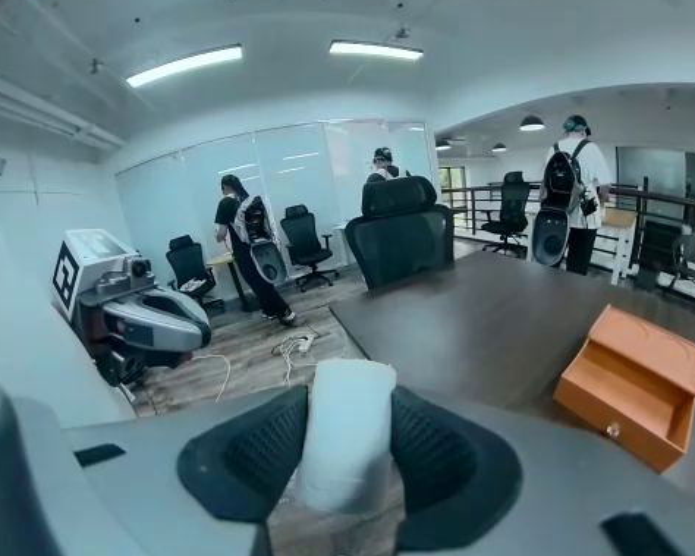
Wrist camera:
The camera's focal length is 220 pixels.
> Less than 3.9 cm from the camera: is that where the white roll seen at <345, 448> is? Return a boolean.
False
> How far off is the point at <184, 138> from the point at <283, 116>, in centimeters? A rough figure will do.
150 cm.
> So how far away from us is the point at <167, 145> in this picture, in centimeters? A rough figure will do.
238 cm.
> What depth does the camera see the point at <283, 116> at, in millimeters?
2849 mm.
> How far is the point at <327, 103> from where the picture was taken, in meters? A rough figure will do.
2.99 m.
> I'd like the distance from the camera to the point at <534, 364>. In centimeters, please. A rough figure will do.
35 cm.
